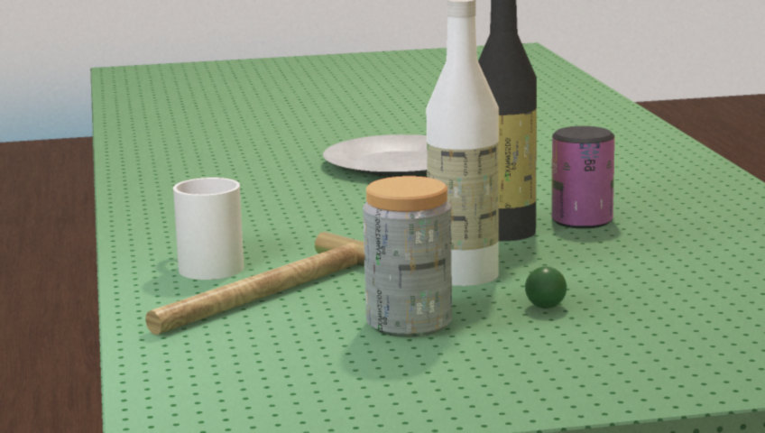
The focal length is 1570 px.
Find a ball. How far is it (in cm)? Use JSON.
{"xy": [546, 287], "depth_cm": 157.9}
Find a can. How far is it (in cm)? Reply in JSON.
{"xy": [583, 177], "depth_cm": 184.4}
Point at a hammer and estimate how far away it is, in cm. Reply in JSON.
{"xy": [262, 284], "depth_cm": 163.7}
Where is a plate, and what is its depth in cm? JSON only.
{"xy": [382, 154], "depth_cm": 221.4}
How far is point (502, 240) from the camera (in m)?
1.825
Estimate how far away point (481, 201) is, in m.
1.655
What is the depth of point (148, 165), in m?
2.202
